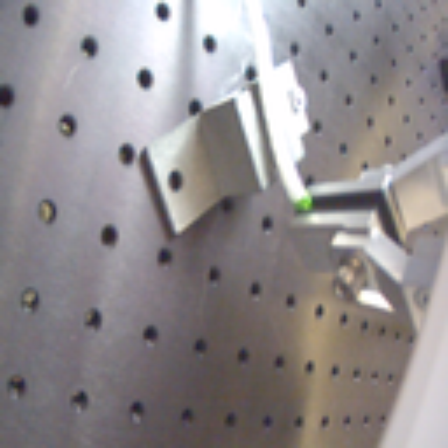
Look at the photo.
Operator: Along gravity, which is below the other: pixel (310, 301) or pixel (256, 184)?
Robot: pixel (310, 301)
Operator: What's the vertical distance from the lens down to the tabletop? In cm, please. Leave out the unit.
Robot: 13.7
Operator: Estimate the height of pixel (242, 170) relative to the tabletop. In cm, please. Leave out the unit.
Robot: 2.1
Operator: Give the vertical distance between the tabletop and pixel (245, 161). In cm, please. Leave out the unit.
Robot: 2.5
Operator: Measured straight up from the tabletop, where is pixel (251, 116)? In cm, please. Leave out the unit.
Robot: 2.9
